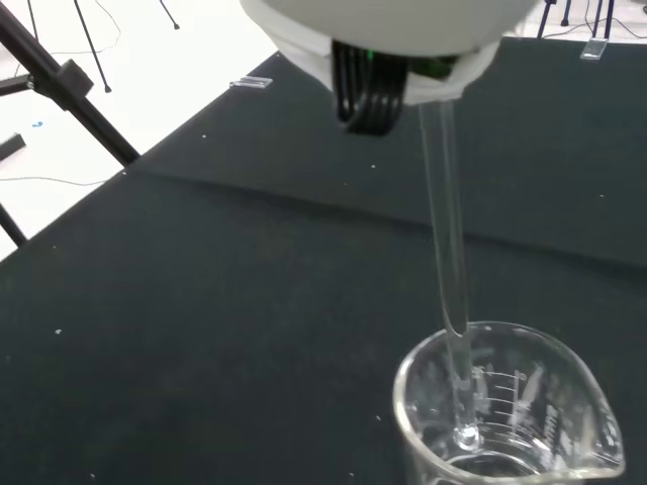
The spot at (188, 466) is 0.0 cm above the table.
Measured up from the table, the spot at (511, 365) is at 7.9 cm.
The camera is 27.5 cm above the table.
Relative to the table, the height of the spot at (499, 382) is 6.7 cm.
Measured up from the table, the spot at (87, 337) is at 0.0 cm.
